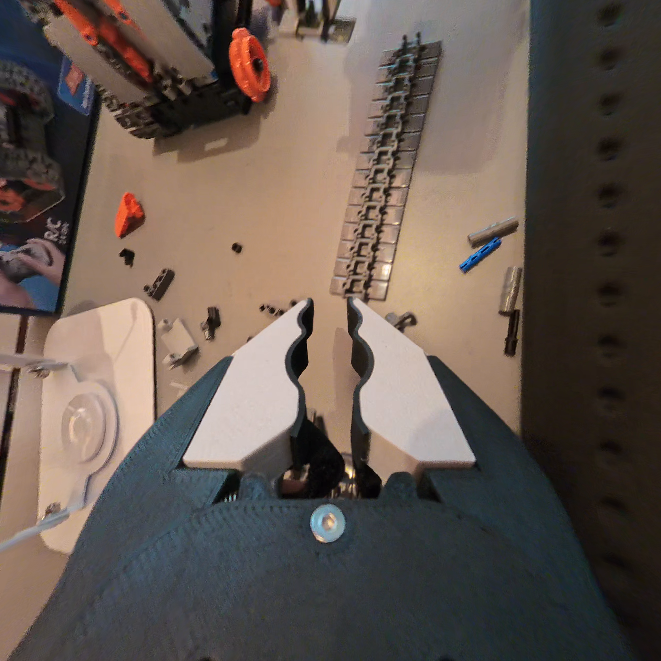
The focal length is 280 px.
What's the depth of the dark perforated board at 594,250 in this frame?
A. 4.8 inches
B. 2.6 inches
A. 4.8 inches
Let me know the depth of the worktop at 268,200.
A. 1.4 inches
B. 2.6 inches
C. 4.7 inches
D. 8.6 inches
D. 8.6 inches
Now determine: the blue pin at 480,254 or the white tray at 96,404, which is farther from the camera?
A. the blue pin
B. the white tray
B. the white tray
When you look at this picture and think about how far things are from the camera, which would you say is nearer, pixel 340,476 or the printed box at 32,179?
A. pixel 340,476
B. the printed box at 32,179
A. pixel 340,476
